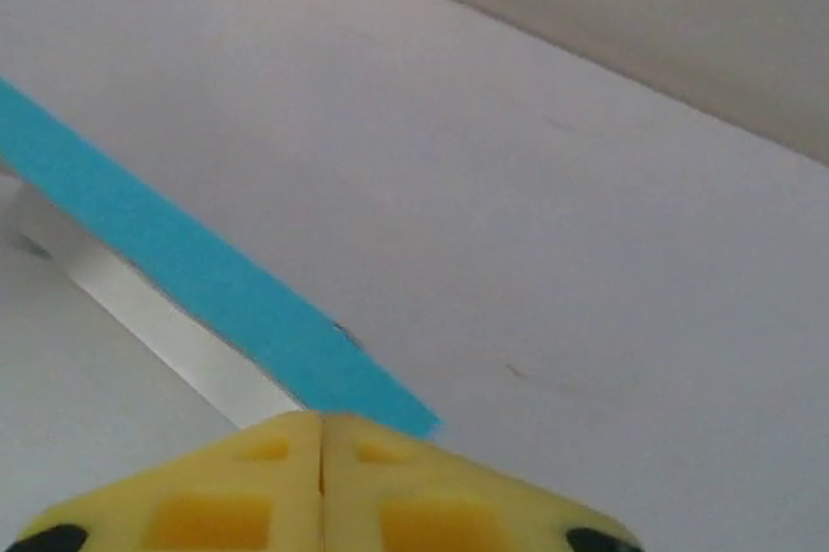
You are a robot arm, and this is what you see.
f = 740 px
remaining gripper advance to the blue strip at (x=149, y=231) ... 0.093 m
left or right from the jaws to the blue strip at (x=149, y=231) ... left
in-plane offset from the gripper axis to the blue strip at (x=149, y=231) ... left by 0.044 m, down by 0.023 m
